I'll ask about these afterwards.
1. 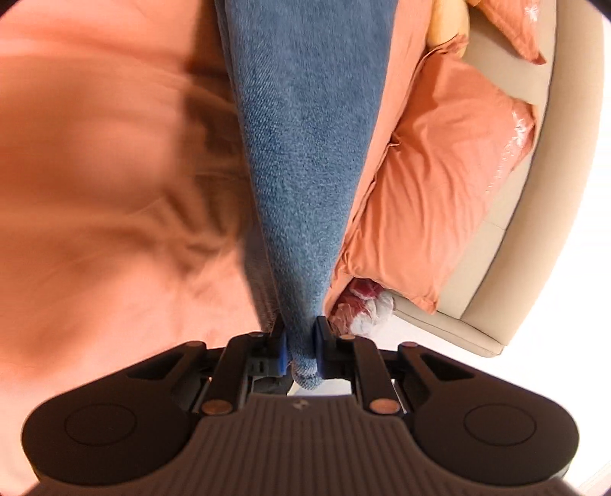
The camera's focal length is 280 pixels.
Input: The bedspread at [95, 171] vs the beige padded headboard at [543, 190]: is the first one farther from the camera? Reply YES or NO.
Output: NO.
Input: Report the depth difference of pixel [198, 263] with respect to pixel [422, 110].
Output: Approx. -262 millimetres.
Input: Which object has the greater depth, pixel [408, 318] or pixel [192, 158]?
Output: Pixel [408, 318].
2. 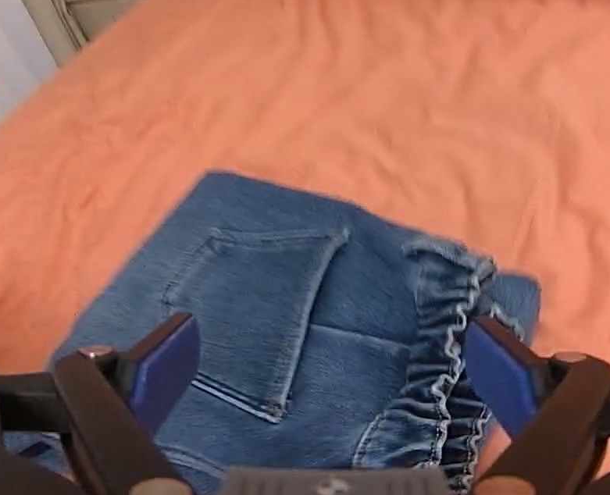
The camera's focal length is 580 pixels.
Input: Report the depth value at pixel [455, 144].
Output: Approx. 510 millimetres.
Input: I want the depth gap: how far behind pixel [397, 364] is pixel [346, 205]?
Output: Approx. 79 millimetres.
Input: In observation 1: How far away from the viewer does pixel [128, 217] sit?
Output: Approx. 159 millimetres.
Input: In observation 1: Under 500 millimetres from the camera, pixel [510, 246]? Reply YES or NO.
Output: NO.
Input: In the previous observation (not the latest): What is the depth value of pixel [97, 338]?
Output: Approx. 172 millimetres.
